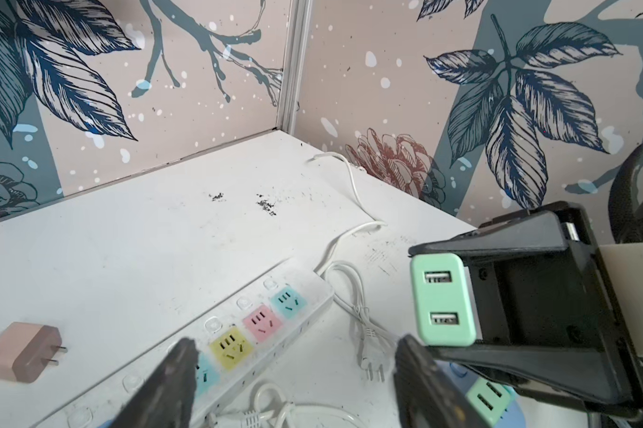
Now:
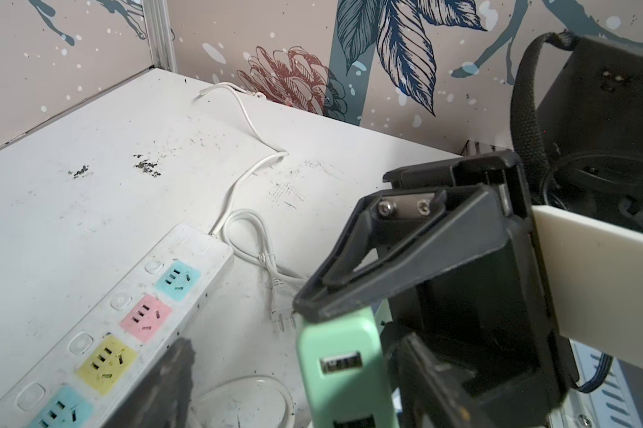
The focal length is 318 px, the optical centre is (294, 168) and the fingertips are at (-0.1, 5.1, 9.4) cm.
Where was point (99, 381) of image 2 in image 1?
[224, 359]
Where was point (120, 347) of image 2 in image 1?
[241, 339]
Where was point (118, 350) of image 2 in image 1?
[239, 340]
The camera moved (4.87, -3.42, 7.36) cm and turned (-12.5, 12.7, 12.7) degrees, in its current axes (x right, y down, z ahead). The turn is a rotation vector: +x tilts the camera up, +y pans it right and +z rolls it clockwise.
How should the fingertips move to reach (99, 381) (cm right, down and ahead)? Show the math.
Match in image 1: (224, 359)
Lens distortion: small
Corrected for the turn = (224, 359) rotated by (12.5, -12.7, -12.7) degrees = (193, 300)
Parallax in x = 193 - 99 = 94 px
Pixels from centre = 193 - 294 = -101 px
Depth = (focal length · move right - pixels from centre · move ahead) / parallax = (318 · 4.87 - (-101) · 7.36) / 94 = (1548.66 - (-743.36)) / 94 = 2292.02 / 94 = 24.4 cm
Right of the camera ≈ -15.0 cm
Down from the camera ≈ 15.3 cm
From the fingertips = (right, down, depth) - fingertips = (-15.0, 15.3, 24.4) - (-0.1, 5.1, 9.4) = (-14.9, 10.2, 15.0) cm
Between the fingers? no
